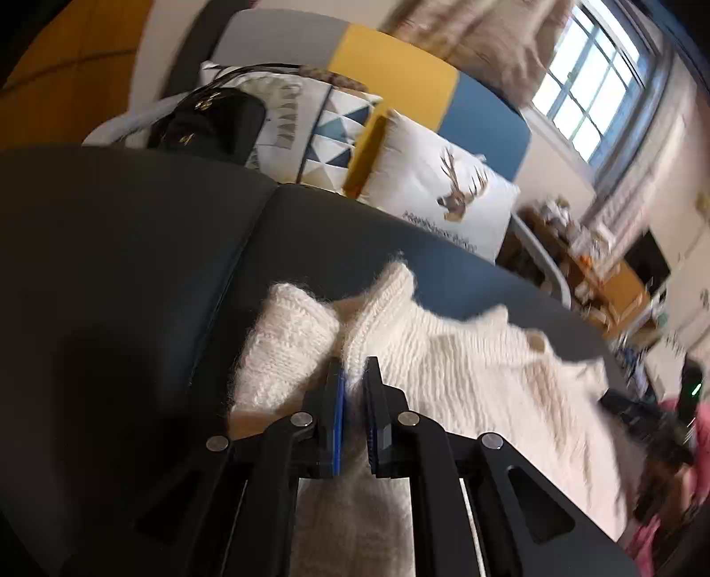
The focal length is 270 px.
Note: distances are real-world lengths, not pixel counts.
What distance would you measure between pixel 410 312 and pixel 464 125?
31.97 inches

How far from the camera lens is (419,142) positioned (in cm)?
62.3

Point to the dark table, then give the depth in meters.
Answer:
(133, 249), 0.157 meters

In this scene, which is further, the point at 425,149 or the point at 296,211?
the point at 425,149

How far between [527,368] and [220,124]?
65.8 centimetres

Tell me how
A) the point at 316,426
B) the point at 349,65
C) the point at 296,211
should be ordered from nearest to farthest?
the point at 316,426, the point at 296,211, the point at 349,65

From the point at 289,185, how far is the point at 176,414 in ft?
0.89

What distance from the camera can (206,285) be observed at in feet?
0.55

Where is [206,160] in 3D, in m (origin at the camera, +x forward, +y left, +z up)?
(0.273, 0.178, 0.168)

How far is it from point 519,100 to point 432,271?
0.88 metres

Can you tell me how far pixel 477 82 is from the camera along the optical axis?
625 mm

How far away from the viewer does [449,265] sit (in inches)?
12.41

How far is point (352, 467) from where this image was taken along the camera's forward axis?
0.301 ft

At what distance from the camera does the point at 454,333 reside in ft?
0.58

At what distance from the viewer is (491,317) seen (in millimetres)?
226

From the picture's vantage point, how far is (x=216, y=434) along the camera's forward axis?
0.11 m

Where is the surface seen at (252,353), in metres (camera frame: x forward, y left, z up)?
(0.111, 0.042, -0.025)
